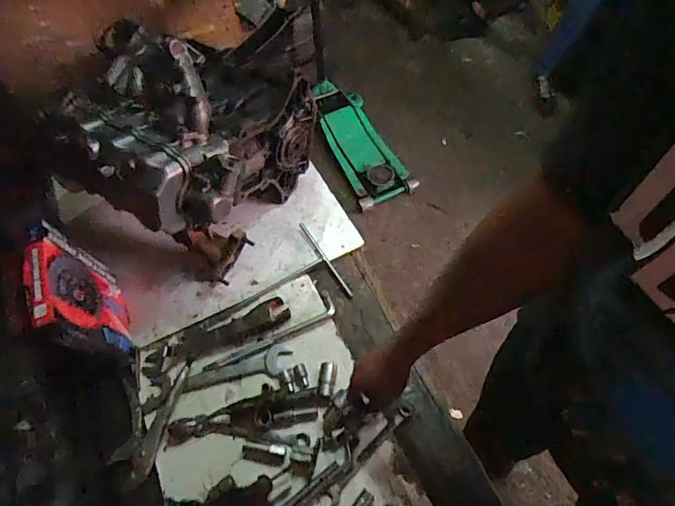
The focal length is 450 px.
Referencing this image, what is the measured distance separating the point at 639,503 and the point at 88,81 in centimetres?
87.5

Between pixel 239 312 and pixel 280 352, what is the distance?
0.116 metres

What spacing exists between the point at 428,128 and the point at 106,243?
1550 mm

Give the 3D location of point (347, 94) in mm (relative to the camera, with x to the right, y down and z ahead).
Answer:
(43, -708, 1995)

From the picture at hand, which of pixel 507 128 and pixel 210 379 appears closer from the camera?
pixel 210 379

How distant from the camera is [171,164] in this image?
0.659 m

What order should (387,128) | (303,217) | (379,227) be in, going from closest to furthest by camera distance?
(303,217) < (379,227) < (387,128)

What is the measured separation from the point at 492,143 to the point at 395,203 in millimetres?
585

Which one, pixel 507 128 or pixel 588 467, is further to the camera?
pixel 507 128

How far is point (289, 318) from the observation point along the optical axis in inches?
32.45

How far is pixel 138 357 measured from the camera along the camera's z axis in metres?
0.804

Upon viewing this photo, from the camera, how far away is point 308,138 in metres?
0.893

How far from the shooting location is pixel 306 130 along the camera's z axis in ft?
2.860

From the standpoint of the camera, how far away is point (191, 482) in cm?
69.1

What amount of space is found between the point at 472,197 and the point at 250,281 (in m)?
1.168

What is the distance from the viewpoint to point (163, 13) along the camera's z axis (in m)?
1.003

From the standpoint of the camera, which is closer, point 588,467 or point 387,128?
point 588,467

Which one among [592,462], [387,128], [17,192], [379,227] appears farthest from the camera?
[387,128]

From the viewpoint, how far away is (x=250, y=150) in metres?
0.774

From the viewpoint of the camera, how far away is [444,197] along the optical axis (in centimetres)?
177.2

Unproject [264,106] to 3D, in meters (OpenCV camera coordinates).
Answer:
(-0.145, -0.290, 0.888)

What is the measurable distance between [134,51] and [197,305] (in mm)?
449

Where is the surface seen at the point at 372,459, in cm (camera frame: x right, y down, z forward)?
(5.4, 32.0, 69.4)
